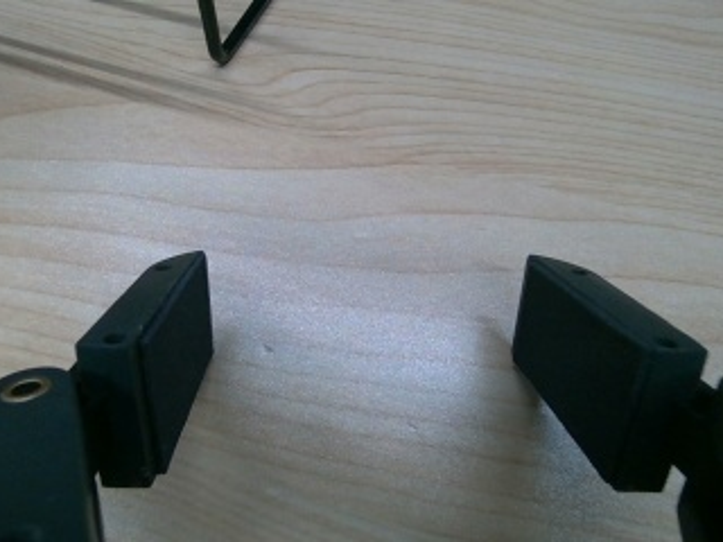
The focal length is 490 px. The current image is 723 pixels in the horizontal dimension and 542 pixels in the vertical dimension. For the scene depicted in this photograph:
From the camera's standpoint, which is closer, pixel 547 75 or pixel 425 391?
pixel 425 391

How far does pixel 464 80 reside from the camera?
0.15 meters

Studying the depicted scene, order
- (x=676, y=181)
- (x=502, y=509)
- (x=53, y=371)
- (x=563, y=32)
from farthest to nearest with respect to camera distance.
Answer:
1. (x=563, y=32)
2. (x=676, y=181)
3. (x=502, y=509)
4. (x=53, y=371)

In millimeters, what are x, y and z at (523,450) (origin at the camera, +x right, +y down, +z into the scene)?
(31, 35, 99)

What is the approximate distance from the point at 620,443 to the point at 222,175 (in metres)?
0.10

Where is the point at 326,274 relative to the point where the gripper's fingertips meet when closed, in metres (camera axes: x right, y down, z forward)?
(-0.008, -0.006, 0.001)

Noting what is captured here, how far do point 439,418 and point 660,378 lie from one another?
0.146 ft

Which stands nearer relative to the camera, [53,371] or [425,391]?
[53,371]

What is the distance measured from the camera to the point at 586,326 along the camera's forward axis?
0.249ft

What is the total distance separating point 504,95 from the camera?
14.7 centimetres

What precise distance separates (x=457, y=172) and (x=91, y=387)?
101 mm

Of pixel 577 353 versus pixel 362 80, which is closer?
pixel 577 353

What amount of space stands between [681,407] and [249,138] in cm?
11.1

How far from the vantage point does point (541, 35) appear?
0.16 metres

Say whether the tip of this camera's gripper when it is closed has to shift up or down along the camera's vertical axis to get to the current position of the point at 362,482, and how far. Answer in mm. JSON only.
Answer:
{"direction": "down", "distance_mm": 34}

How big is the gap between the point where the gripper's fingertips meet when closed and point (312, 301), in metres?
0.01

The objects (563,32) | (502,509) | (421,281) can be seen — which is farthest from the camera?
(563,32)

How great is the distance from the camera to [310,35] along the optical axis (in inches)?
6.08

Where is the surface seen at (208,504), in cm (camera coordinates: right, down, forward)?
(-2.8, 4.4, 8.9)

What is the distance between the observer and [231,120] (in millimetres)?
135

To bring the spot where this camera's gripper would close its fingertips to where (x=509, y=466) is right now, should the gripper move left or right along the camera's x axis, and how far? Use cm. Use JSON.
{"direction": "right", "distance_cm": 2.8}

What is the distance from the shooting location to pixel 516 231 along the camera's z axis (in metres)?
0.12

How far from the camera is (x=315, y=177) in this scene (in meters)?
0.13

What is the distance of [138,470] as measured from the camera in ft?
0.21

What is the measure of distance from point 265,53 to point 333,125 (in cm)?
3.6

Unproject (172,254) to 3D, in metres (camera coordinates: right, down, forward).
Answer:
(-0.045, -0.004, 0.113)
